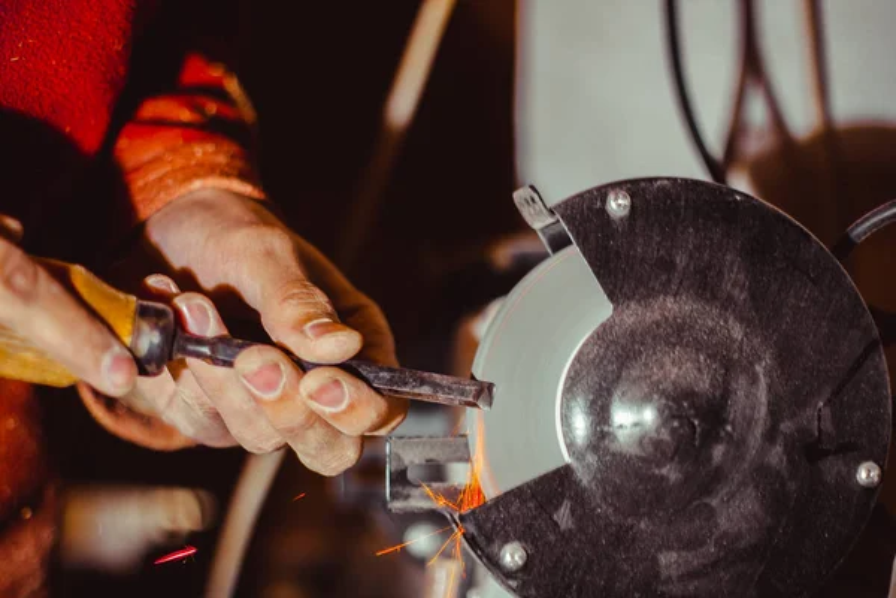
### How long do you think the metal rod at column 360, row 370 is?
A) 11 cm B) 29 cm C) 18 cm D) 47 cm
A) 11 cm

